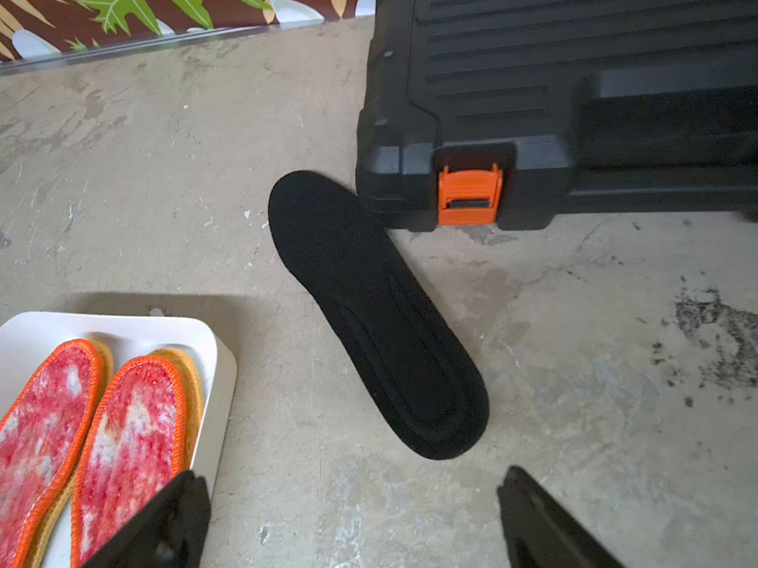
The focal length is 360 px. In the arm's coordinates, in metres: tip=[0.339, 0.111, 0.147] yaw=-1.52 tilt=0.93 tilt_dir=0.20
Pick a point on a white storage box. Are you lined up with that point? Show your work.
White storage box: at (194, 332)
Where the gripper would land, going straight down: (392, 478)
Offset right in the picture ~ -0.132 m
Offset up in the picture ~ 0.085 m
Picture right, in the arm's axes = (cos(yaw), sin(yaw)) = (cos(-1.52), sin(-1.52)) = (0.051, -0.999)
Picture up, in the arm's axes = (-sin(yaw), cos(yaw)) = (0.999, 0.051)
Move = offset right * picture right + offset up * picture up = -0.132 * (0.051, -0.999) + 0.085 * (0.999, 0.051) = (0.078, 0.136) m
New position = tip + move = (0.339, 0.111) + (0.078, 0.136) = (0.417, 0.247) m
Length of the move = sqrt(0.078**2 + 0.136**2) = 0.157 m
Lined up (within 0.02 m)? 0.157 >= 0.02, so no
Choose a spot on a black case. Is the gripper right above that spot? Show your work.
Black case: at (612, 94)
Where the gripper would land, going straight down: (392, 478)
Offset right in the picture ~ 0.138 m
Offset up in the picture ~ 0.181 m
Picture right, in the arm's axes = (cos(yaw), sin(yaw)) = (cos(-1.52), sin(-1.52)) = (0.051, -0.999)
Picture up, in the arm's axes = (-sin(yaw), cos(yaw)) = (0.999, 0.051)
Move = offset right * picture right + offset up * picture up = 0.138 * (0.051, -0.999) + 0.181 * (0.999, 0.051) = (0.188, -0.129) m
New position = tip + move = (0.339, 0.111) + (0.188, -0.129) = (0.527, -0.018) m
Length of the move = sqrt(0.188**2 + (-0.129)**2) = 0.228 m
Lined up (within 0.02 m)? 0.228 >= 0.02, so no
